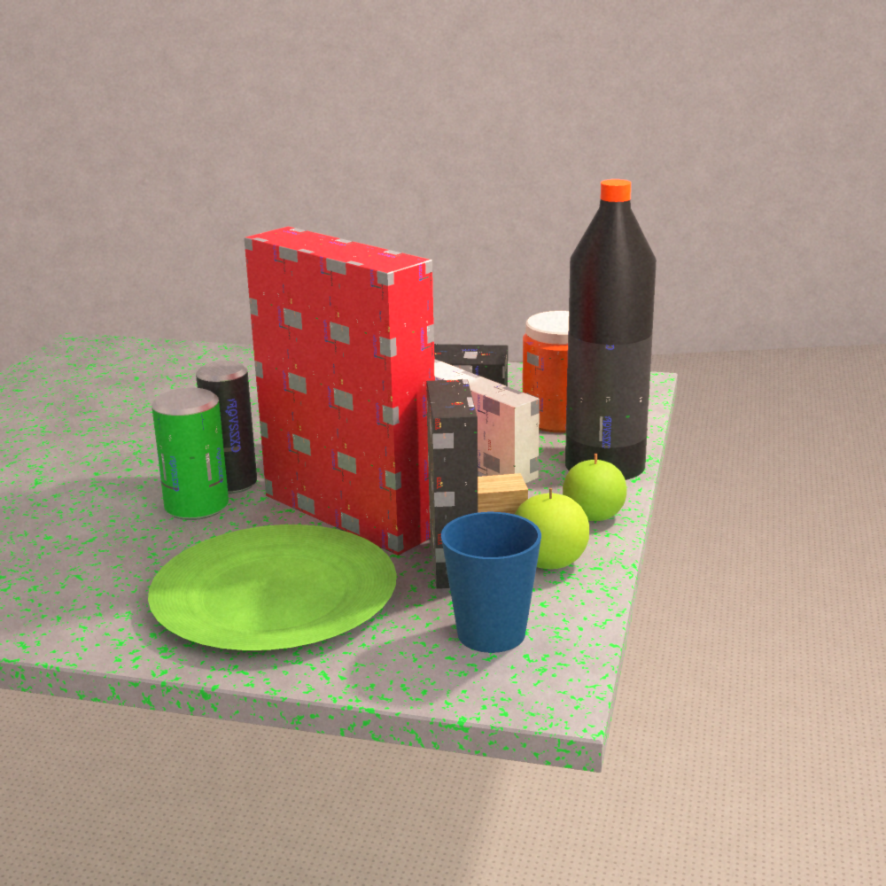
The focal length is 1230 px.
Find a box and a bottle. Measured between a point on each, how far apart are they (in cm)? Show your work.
Box: pixel (344, 381), depth ≈ 115.4 cm
Bottle: pixel (610, 338), depth ≈ 125.5 cm
Offset across the image ≈ 26.8 cm
Depth offset = 125.5 - 115.4 = 10.1 cm
Straight-line distance = sqrt(offset across the image^2 + depth offset^2) = sqrt(26.8^2 + 10.1^2) = 28.6 cm
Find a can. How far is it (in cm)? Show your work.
Location: (233, 420)
Opposite edges: (220, 360), (233, 493)
Size in pixels = sqrt((233 - 220)^2 + (493 - 360)^2) = 134 px
Actual size ≈ 14.0 cm
Distance = focal length * actual size / size in pixels = 1230 * 14.0 / 134 = 128.5 cm
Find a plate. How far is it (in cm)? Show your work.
Location: (272, 586)
Opposite edges: (148, 601), (395, 573)
Size in pixels = sqrt((395 - 148)^2 + (601 - 573)^2) = 249 px
Actual size ≈ 22.0 cm
Distance = focal length * actual size / size in pixels = 1230 * 22.0 / 249 = 108.7 cm
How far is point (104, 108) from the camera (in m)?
3.423
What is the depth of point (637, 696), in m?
2.219
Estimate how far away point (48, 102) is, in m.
3.403
